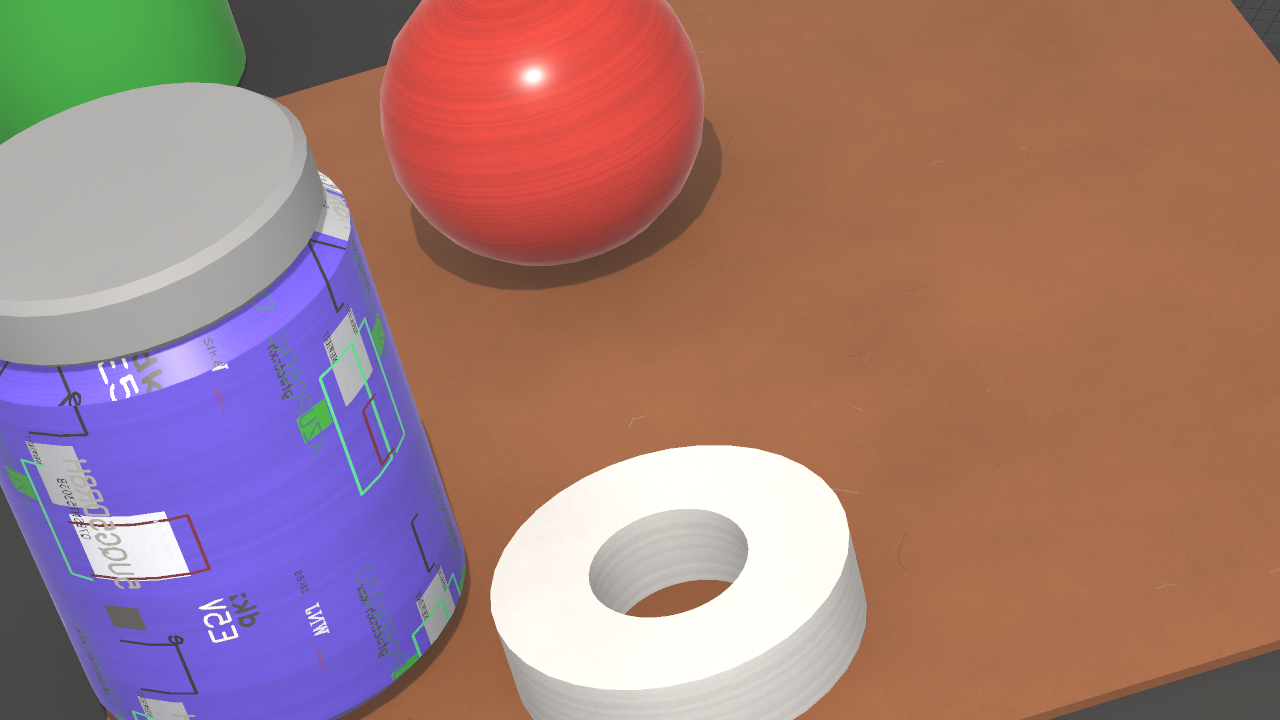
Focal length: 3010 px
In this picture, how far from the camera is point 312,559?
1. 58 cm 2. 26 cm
1. 58 cm
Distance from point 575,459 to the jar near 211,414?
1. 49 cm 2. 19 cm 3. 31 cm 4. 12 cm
4. 12 cm
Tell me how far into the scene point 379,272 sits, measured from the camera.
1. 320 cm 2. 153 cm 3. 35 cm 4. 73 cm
4. 73 cm
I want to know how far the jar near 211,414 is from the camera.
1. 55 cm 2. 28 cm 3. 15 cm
1. 55 cm
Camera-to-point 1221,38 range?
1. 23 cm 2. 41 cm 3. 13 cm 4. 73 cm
4. 73 cm
